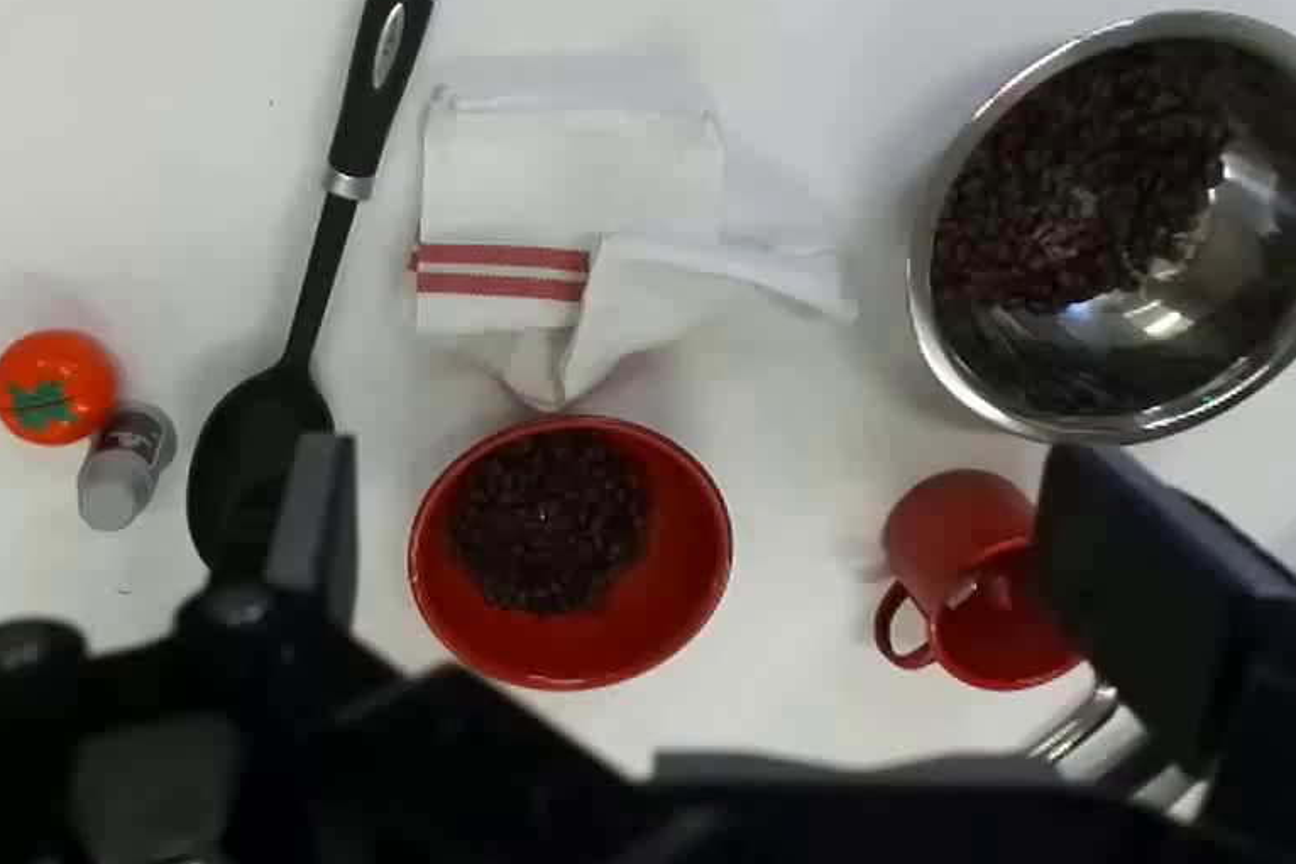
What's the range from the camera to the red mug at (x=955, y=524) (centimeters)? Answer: 58.1
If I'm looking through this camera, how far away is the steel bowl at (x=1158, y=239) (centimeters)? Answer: 56.6
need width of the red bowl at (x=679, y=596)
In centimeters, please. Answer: 15.2
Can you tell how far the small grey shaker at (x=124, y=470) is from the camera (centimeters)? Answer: 59.6
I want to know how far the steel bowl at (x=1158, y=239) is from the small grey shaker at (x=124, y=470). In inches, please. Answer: 19.4
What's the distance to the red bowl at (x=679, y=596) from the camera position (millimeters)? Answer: 604
